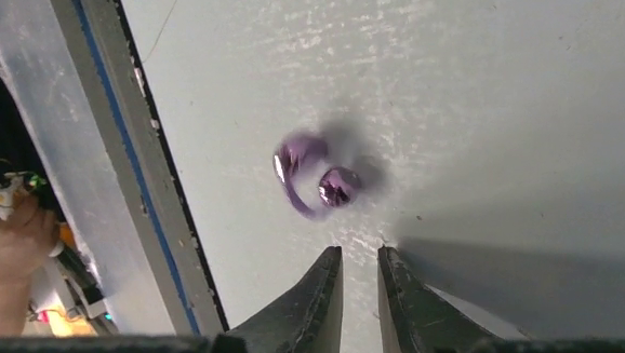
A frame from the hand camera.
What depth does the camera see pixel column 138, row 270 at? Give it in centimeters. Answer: Close to 45.7 centimeters.
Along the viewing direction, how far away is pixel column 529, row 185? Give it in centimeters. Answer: 9.9 centimeters from the camera.
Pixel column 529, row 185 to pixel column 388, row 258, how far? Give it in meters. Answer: Roughly 0.044 meters in a straight line.
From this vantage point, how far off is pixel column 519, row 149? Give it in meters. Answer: Close to 0.098 meters.
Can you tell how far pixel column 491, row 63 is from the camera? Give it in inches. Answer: It's roughly 3.8 inches from the lens.
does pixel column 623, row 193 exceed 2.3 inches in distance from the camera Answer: yes
